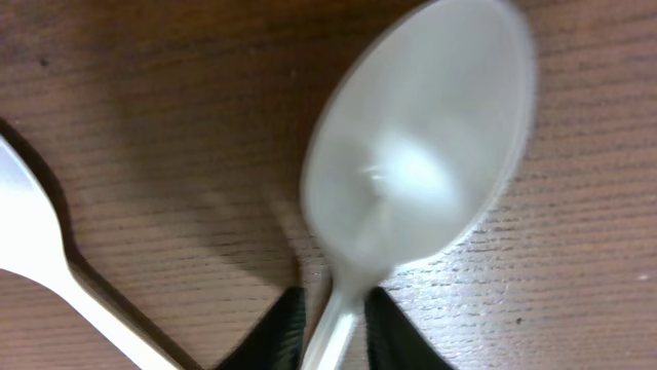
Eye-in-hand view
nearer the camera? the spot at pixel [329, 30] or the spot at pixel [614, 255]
spot at pixel [329, 30]

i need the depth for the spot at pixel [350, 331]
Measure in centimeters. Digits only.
10.6

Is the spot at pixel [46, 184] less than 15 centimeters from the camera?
Yes

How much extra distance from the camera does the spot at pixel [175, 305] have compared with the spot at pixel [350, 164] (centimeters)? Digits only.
2.6

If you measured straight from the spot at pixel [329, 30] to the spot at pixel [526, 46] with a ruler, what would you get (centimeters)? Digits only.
3.8

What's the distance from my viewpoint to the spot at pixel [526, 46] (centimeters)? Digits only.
6.4

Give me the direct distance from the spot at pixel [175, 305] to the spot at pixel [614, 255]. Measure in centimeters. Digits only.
12.9

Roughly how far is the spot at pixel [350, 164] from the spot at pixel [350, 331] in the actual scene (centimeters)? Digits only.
5.9

